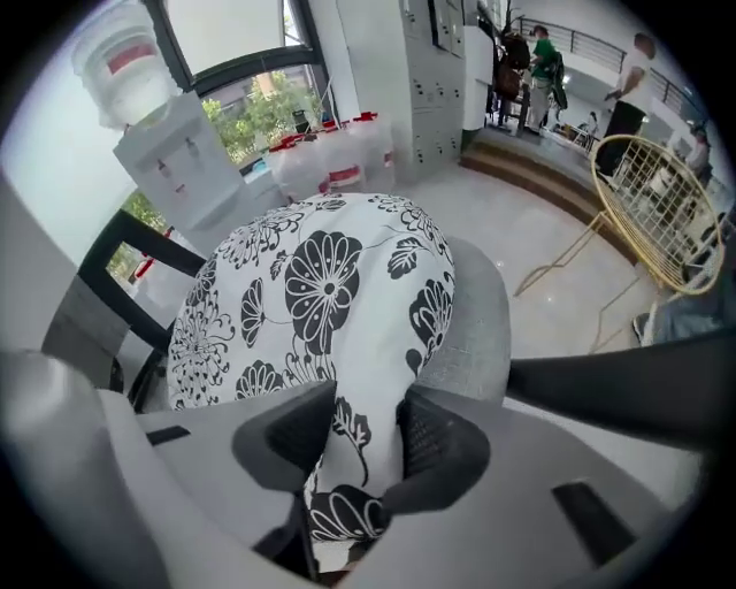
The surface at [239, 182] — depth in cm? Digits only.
47.9
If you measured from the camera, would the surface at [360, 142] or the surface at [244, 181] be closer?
surface at [244, 181]
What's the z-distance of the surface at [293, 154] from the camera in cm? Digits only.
66.4
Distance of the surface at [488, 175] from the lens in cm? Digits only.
109.5
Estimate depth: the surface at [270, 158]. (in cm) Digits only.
66.4
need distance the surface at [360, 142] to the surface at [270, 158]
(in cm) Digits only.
52.2
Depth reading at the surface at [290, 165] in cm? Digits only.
68.8
